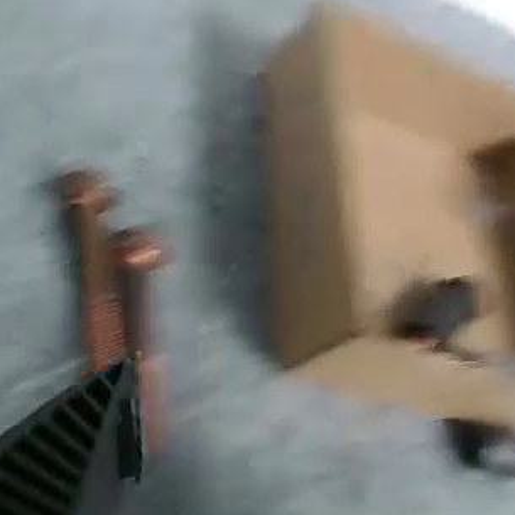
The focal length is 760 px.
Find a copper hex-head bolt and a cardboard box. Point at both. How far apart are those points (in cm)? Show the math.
Copper hex-head bolt: pixel (139, 250), depth ≈ 25.8 cm
Cardboard box: pixel (416, 166), depth ≈ 40.0 cm
Offset across the image ≈ 14.4 cm
Depth offset = 40.0 - 25.8 = 14.2 cm
Straight-line distance = √(offset across the image² + depth offset²) = √(14.4² + 14.2²) = 20.2 cm
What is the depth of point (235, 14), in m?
0.401
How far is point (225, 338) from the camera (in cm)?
27.7
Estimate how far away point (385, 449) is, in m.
0.286
